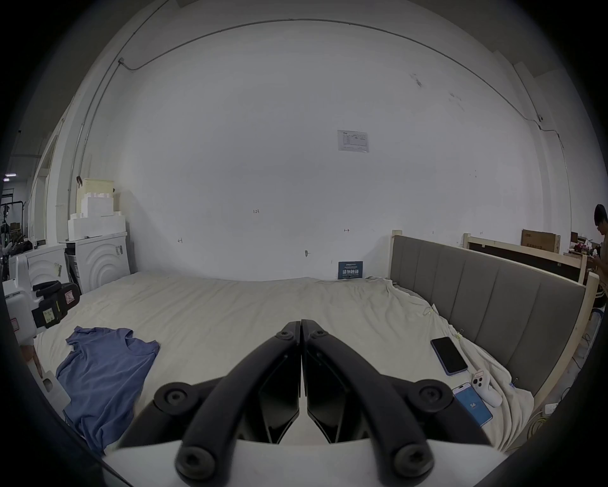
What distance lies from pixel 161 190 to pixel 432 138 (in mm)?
2308

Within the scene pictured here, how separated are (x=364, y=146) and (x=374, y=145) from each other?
0.278 feet

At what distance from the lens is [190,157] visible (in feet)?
3.642

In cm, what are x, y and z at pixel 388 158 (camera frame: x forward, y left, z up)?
(113.6, -61.6, 63.1)

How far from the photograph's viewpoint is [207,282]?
108.9 cm

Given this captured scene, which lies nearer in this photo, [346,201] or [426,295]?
[426,295]

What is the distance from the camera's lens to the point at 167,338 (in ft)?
1.525

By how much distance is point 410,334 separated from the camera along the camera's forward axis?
51.8cm

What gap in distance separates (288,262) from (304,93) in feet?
4.212

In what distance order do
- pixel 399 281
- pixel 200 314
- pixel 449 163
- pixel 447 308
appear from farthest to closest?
pixel 449 163 > pixel 399 281 > pixel 200 314 > pixel 447 308

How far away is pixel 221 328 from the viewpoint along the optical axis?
586 millimetres

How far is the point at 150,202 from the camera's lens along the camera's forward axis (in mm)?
1151

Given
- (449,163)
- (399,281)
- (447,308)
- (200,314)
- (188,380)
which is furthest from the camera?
(449,163)

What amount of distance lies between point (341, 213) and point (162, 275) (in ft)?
4.731

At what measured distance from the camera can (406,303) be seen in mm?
726

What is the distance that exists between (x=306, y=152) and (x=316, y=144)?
3.55 inches

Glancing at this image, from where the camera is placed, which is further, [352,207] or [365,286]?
[352,207]

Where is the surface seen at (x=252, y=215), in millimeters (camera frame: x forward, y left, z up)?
(1185, 355, 192)

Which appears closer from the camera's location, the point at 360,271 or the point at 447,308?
the point at 447,308

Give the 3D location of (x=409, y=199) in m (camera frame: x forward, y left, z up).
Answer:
(1.179, -0.792, 0.333)

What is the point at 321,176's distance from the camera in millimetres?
1155

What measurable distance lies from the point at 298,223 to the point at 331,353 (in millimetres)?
1144

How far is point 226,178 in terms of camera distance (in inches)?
45.07
